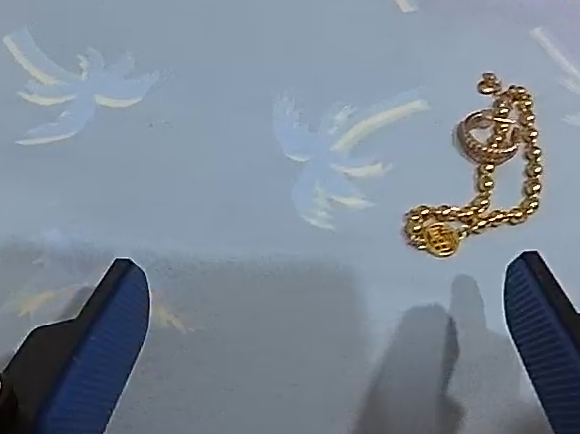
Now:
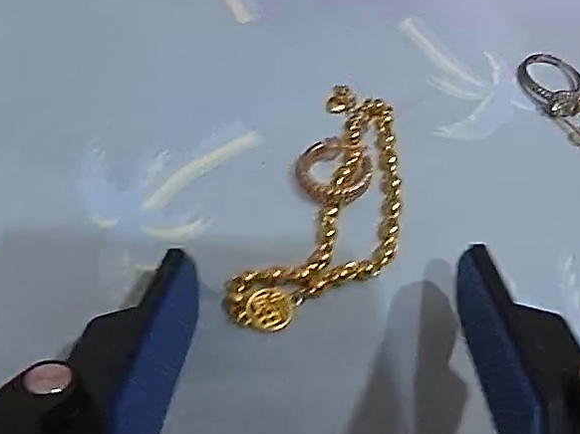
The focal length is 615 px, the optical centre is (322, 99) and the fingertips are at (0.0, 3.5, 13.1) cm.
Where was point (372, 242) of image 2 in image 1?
[520, 196]
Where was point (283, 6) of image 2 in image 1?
[435, 3]
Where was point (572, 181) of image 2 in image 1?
out of view
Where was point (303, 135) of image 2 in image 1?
[461, 107]
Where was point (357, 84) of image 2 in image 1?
[501, 73]
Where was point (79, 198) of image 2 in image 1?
[273, 136]
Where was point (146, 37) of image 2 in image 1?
[321, 12]
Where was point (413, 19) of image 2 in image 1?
[542, 28]
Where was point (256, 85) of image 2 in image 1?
[419, 63]
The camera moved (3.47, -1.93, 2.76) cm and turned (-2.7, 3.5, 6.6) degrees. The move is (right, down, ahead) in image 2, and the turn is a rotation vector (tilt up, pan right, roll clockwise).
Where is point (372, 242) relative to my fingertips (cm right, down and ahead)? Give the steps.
In image 1: (520, 196)
Lens distortion: too large to triangulate
Depth by eye ≈ 13.7 cm
Right of the camera = (x - centre x) × depth / focal length = (372 - 322) × 13.7 / 615 = 1.1 cm
Down from the camera = (y - centre y) × depth / focal length = (242 - 99) × 13.7 / 615 = 3.2 cm
Offset = (right, down, depth) - fingertips = (1.1, 3.2, 13.7) - (0.0, 3.5, 13.1) = (1.1, -0.3, 0.6) cm
Is that point where the fingertips would close? maybe
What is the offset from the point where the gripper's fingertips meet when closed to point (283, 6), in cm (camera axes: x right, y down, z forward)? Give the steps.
In image 1: (435, 3)
Lens distortion: small
With the camera's turn undone = (435, 3) rotated by (2.7, -3.5, -6.6) degrees = (384, -36)
Parallax in x = 384 - 283 = 101 px
Pixels from centre = 384 - 322 = 62 px
Depth = (focal length × move right - pixels from centre × move ahead) / parallax = (615 × 3.47 - 62 × 2.76) / 101 = (2134.05 - 171.12) / 101 = 1962.93 / 101 = 19.4 cm
Right of the camera = (x - centre x) × depth / focal length = (283 - 322) × 19.4 / 615 = -1.2 cm
Down from the camera = (y - centre y) × depth / focal length = (6 - 99) × 19.4 / 615 = -2.9 cm
Offset = (right, down, depth) - fingertips = (-1.2, -2.9, 19.4) - (0.0, 3.5, 13.1) = (-1.2, -6.4, 6.3) cm
Is that point where the fingertips would close? no
